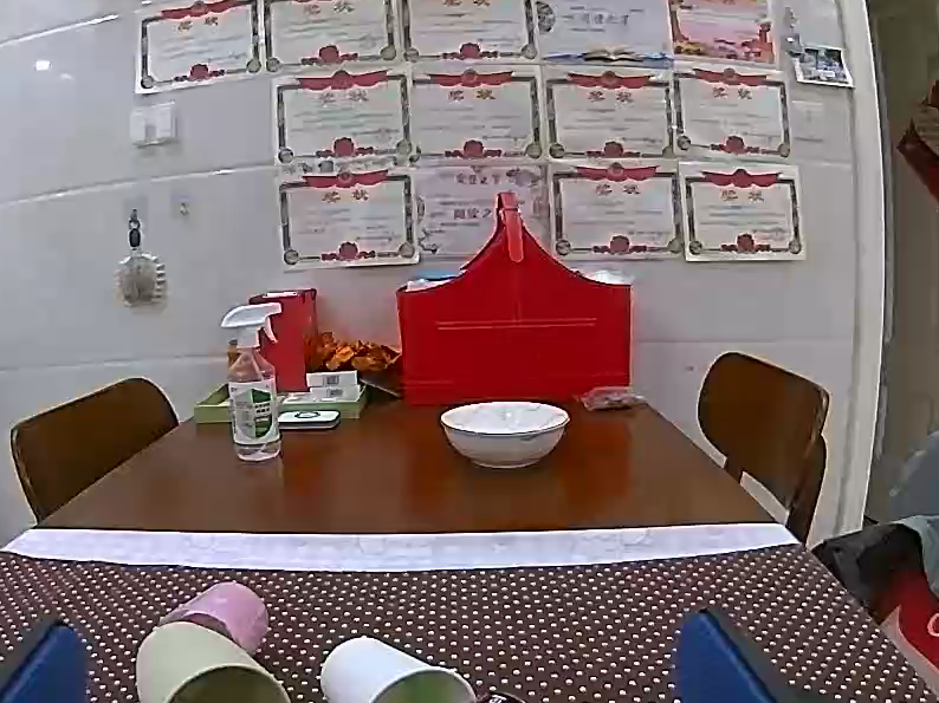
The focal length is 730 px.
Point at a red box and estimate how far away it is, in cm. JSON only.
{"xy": [516, 340], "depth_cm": 128.9}
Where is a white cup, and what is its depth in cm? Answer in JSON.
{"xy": [392, 689], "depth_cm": 37.7}
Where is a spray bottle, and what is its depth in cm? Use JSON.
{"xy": [252, 388], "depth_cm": 102.1}
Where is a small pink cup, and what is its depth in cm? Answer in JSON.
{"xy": [226, 612], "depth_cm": 48.5}
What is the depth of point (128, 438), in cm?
120.7
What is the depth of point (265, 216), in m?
1.471
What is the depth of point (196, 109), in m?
1.428
